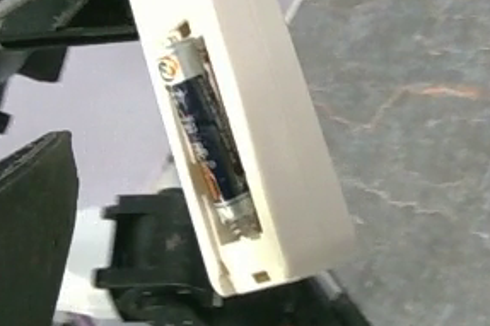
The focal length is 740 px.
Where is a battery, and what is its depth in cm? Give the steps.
Position in the image: (183, 67)
Endpoints: (173, 33), (239, 236)
Size in pixels = sqrt((239 - 173)**2 + (236 - 33)**2) = 213 px
Real size ~ 4.7 cm
Distance = focal length * real size / size in pixels = 740 * 4.7 / 213 = 16.3 cm
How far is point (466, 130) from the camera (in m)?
0.48
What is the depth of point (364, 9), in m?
0.64
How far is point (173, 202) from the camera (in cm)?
50.1
